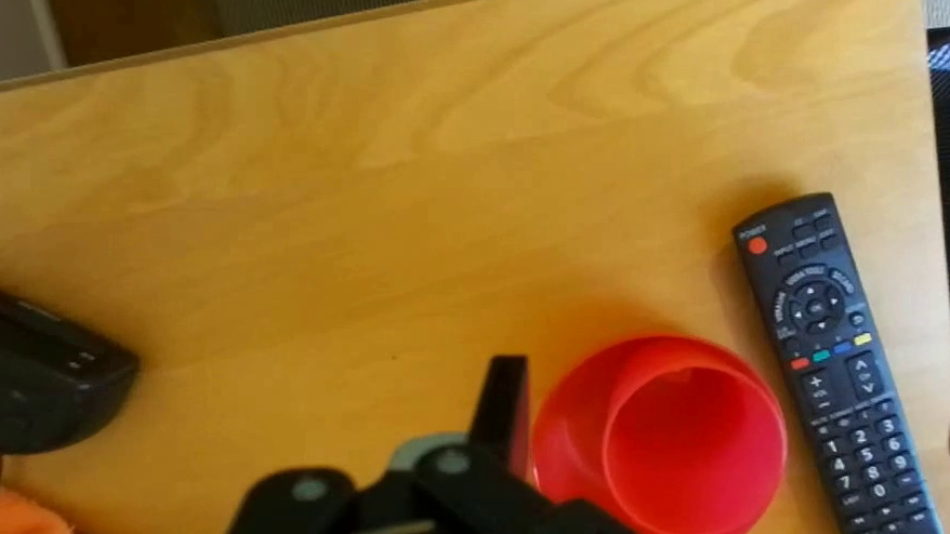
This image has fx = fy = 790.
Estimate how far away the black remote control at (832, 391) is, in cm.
37.9
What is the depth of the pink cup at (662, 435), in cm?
34.8
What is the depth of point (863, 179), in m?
0.391
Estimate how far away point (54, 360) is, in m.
0.369
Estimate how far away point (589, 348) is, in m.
0.408
